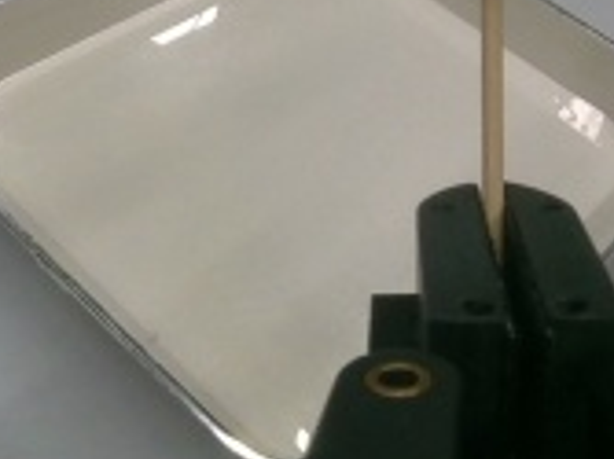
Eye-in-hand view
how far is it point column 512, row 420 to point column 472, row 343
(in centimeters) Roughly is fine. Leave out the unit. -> 1
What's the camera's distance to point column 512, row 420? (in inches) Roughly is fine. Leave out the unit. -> 3
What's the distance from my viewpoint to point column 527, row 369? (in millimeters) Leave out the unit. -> 79
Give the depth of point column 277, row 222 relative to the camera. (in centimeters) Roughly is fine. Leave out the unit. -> 19
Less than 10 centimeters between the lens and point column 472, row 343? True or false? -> True
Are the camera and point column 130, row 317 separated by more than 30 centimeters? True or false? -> False
